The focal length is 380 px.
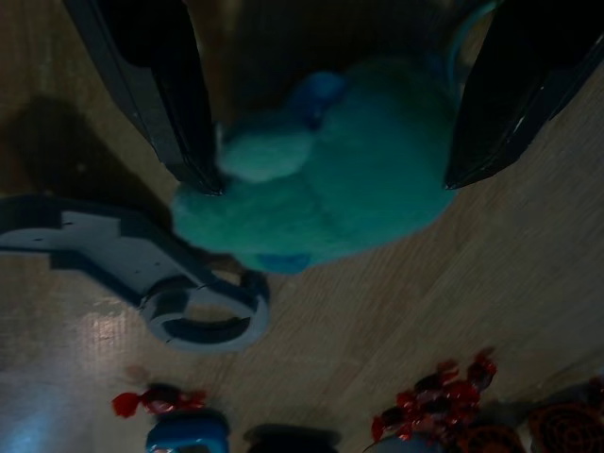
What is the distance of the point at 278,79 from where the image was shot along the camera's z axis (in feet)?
0.409

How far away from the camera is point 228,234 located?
0.119 meters

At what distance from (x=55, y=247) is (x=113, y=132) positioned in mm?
61

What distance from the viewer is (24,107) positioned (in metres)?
0.128

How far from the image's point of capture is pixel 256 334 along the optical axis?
0.697ft

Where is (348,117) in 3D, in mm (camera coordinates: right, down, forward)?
(14, -32, 103)

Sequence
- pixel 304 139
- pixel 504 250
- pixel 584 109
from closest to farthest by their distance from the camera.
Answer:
pixel 304 139 < pixel 584 109 < pixel 504 250

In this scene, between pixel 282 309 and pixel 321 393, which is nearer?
pixel 282 309

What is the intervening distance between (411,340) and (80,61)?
236 mm

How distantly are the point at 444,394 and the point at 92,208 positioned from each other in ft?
0.966

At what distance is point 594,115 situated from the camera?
0.145 m

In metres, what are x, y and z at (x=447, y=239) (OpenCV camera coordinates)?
(0.075, 0.002, 0.188)

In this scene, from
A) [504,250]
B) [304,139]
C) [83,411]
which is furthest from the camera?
[83,411]

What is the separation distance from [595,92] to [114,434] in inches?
15.68

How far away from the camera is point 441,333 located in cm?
24.9

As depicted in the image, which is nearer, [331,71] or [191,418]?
[331,71]

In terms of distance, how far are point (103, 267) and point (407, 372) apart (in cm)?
22.5

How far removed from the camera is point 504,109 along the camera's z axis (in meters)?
0.076

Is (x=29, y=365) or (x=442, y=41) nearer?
(x=442, y=41)

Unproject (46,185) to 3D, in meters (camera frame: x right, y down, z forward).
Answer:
(-0.101, -0.020, 0.148)

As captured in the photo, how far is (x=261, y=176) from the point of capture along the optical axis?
107 mm

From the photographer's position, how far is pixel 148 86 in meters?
0.066

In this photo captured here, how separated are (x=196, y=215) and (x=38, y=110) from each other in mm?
70
